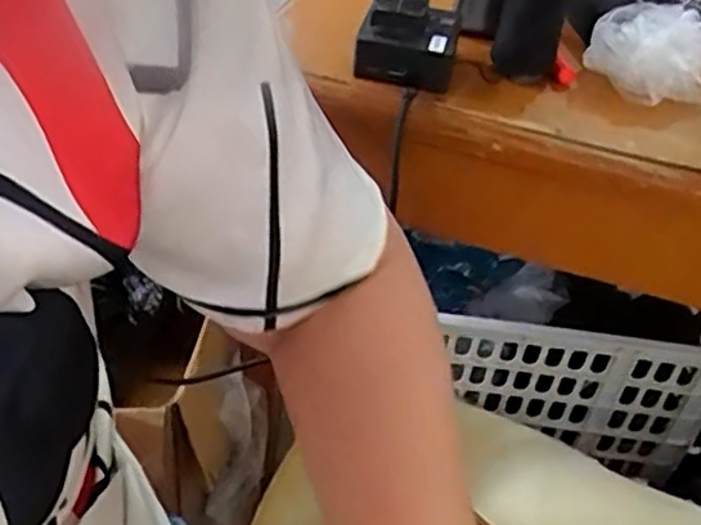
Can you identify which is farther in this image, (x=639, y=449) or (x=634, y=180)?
(x=639, y=449)

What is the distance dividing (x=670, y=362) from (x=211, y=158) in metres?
0.722

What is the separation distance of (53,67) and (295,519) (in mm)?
709

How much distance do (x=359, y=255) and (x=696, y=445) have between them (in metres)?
0.759

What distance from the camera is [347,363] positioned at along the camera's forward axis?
1.136 feet

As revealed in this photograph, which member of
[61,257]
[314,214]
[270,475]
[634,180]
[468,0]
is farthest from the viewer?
[270,475]

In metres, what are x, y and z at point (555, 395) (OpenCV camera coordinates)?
(0.237, 0.154, 0.923)

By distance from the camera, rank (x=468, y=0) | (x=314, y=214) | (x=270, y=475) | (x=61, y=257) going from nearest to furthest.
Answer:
(x=61, y=257), (x=314, y=214), (x=468, y=0), (x=270, y=475)

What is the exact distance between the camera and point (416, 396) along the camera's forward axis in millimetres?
340

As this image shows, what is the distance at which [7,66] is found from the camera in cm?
20.9

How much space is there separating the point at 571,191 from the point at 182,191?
1.160ft

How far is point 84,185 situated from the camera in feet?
0.752

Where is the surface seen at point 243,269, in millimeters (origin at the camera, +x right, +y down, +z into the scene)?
(-42, 3, 315)

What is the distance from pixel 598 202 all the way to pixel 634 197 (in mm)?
26

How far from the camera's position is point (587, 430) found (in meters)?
0.949

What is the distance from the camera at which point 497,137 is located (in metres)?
0.557

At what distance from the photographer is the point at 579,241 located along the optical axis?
1.955 feet

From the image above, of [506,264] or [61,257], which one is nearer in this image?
[61,257]

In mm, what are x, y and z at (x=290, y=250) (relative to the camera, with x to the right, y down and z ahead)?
(-24, -5, 315)

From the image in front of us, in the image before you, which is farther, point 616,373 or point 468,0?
point 616,373

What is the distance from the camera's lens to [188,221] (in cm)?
29.5

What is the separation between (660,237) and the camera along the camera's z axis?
0.562 metres

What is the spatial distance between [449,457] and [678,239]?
313mm
